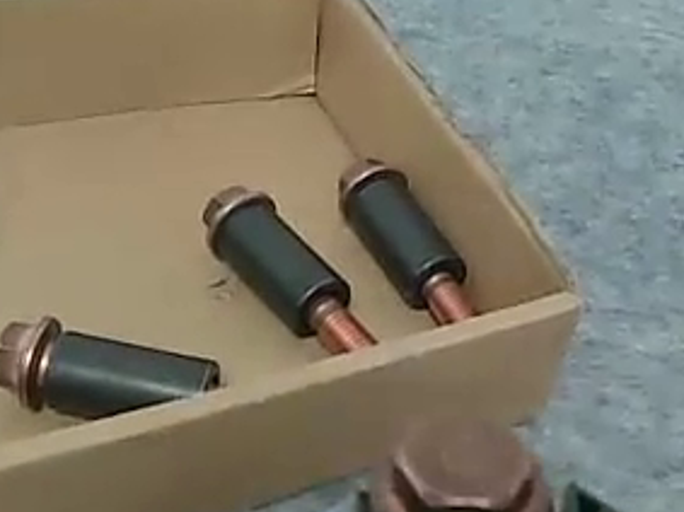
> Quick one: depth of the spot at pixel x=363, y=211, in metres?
It's about 0.297m away.
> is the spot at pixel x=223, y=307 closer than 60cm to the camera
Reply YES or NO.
YES.
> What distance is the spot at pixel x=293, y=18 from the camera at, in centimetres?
It's about 33.8cm away.
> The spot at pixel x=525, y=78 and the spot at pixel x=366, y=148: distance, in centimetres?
They're about 8.8cm apart.
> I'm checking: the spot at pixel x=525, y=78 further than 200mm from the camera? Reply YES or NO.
YES.
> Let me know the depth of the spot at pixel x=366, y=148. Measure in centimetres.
Approximately 32.9cm.
